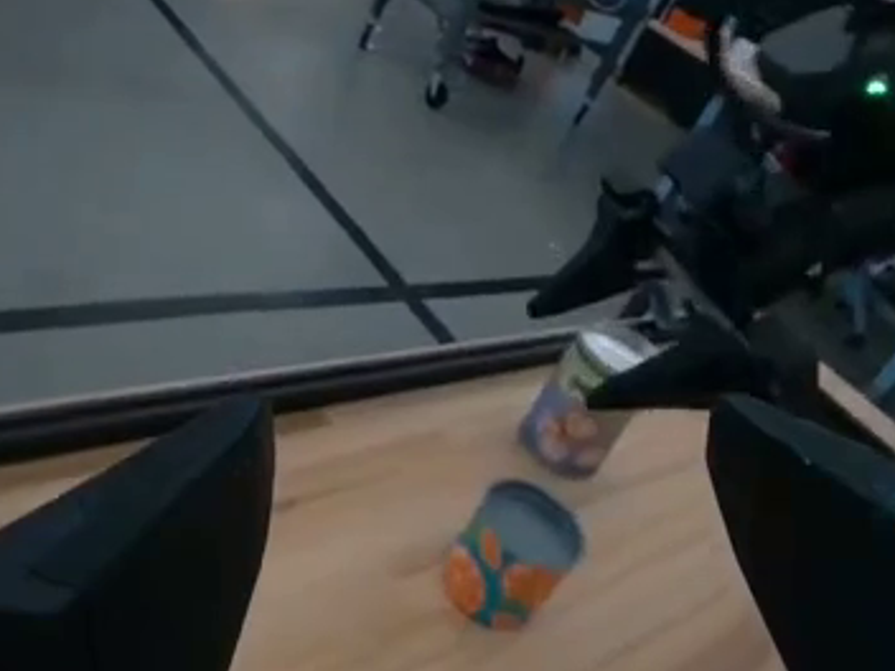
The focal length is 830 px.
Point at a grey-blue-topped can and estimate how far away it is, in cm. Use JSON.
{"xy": [517, 560], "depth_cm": 44.3}
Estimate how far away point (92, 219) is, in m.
2.120
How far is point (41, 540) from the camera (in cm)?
6.4
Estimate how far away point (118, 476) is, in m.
0.077
